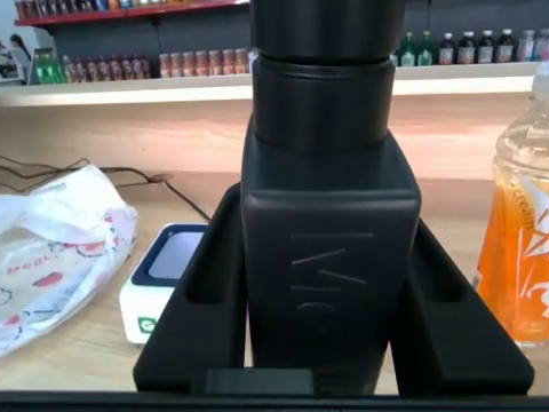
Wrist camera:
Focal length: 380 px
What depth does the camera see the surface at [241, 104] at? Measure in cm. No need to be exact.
Around 66 cm
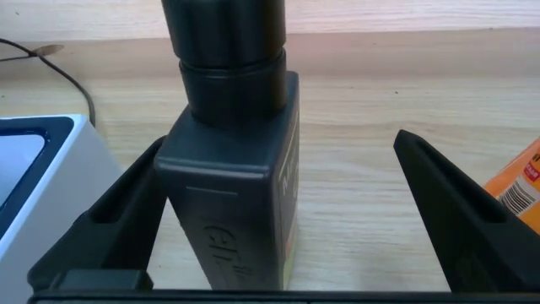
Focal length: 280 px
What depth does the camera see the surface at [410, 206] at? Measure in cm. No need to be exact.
Around 18 cm
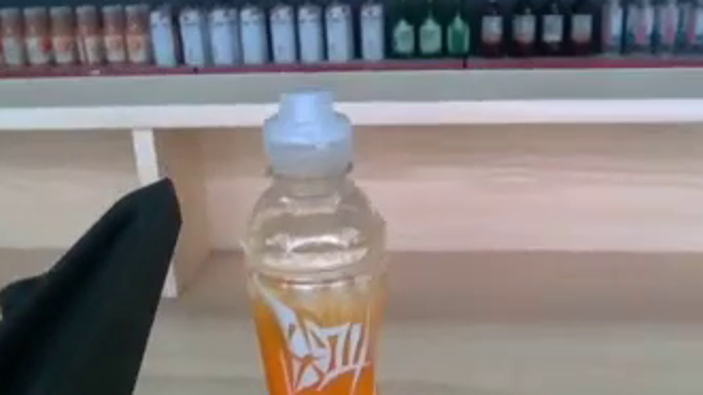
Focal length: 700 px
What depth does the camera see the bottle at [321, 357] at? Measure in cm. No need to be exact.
Around 26 cm
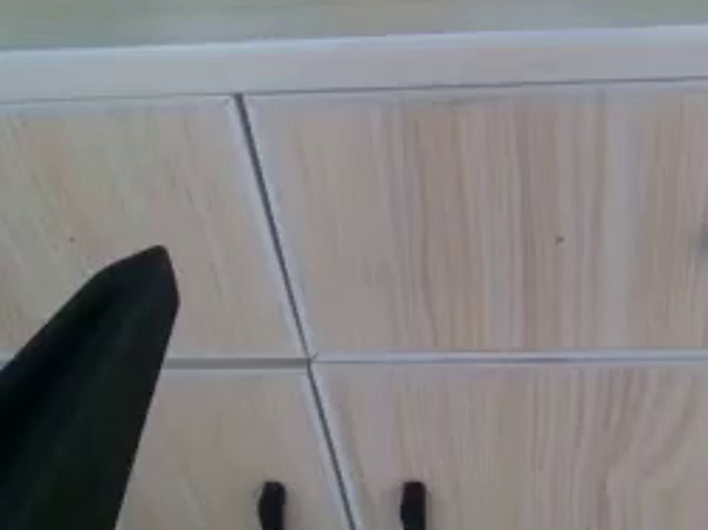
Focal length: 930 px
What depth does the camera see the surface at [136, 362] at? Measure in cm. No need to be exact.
Around 11 cm
